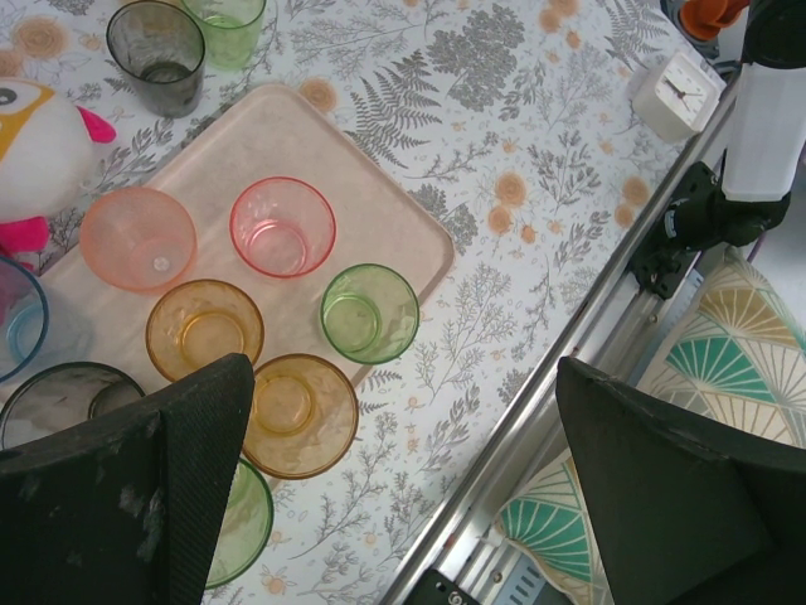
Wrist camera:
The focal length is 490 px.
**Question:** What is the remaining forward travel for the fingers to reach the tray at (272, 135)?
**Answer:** 36.3 cm

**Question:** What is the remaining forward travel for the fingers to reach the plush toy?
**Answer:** 25.0 cm

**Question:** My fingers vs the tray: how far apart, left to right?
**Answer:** 13.2 cm to the left

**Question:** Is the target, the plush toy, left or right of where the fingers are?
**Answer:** left

